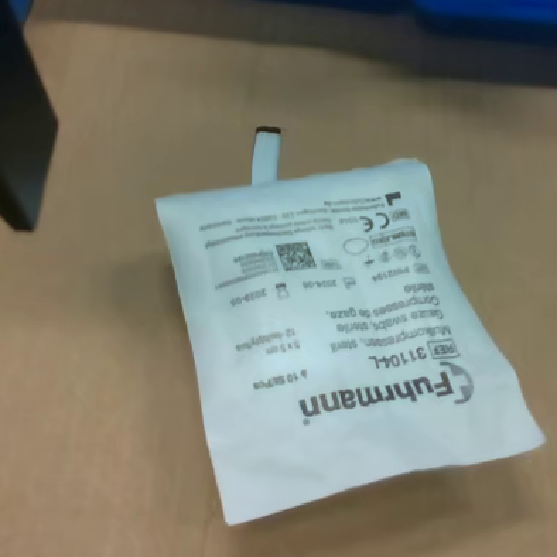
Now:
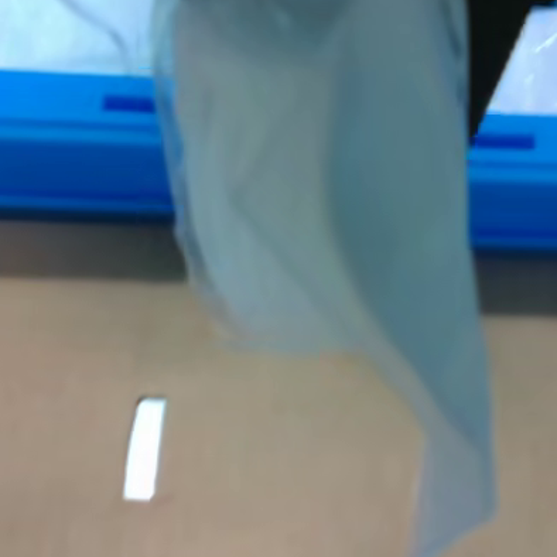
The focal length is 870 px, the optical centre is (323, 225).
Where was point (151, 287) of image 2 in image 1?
[262, 45]
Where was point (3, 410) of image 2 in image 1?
[137, 129]
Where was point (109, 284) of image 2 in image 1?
[224, 40]
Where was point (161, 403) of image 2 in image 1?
[278, 135]
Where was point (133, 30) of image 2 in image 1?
out of view
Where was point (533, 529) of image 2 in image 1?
out of view
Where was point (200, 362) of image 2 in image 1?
[309, 106]
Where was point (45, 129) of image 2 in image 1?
out of view
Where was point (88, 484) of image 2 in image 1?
[217, 189]
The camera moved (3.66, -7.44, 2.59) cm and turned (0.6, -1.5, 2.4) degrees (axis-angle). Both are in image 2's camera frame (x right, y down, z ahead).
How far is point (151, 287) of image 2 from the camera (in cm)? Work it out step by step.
Same point in image 1: (262, 45)
Lens distortion: small
Corrected for the turn = (262, 45) rotated by (-0.6, 1.5, -2.4) degrees = (278, 57)
Disparity in y = 57 - 287 = -230 px
Pixels from centre = 57 - 225 = -168 px
Depth = (focal length * move down - pixels from centre * move ahead) / disparity = (870 * (-7.44) - (-168) * 2.59) / (-230) = (-6472.8 - (-435.12)) / (-230) = -6037.68 / (-230) = 26.3 cm
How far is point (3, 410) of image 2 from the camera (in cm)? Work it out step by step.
Same point in image 1: (137, 129)
Lens distortion: small
Corrected for the turn = (137, 129) rotated by (-0.6, 1.5, -2.4) degrees = (157, 146)
Disparity in y = 146 - 410 = -264 px
Pixels from centre = 146 - 225 = -79 px
Depth = (focal length * move down - pixels from centre * move ahead) / disparity = (870 * (-7.44) - (-79) * 2.59) / (-264) = (-6472.8 - (-204.61)) / (-264) = -6268.19 / (-264) = 23.7 cm
